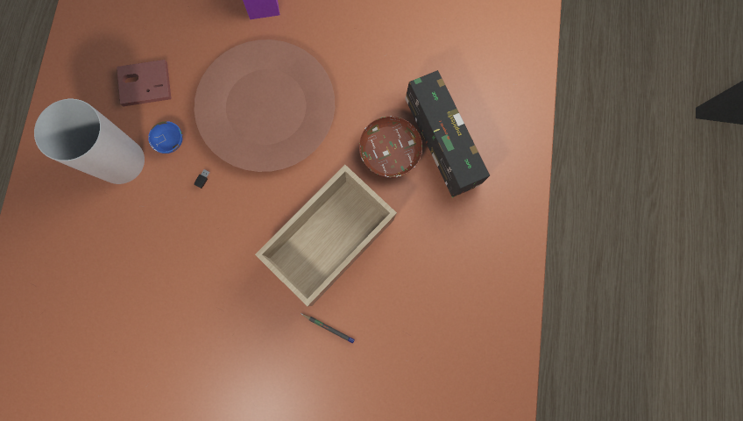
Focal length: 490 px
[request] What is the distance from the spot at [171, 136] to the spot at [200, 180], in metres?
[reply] 0.107 m.
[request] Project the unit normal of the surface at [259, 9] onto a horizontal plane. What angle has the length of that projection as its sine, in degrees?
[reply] 90°.
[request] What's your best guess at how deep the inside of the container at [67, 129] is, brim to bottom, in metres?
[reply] 0.168 m.
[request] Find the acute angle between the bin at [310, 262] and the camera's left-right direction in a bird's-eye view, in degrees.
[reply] 46°.
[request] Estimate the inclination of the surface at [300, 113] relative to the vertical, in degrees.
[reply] 89°.
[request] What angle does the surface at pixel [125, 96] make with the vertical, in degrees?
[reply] 90°.
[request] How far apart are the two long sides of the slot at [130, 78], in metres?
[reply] 0.016 m.
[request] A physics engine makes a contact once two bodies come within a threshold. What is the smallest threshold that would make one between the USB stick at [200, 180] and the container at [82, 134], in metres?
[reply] 0.104 m.
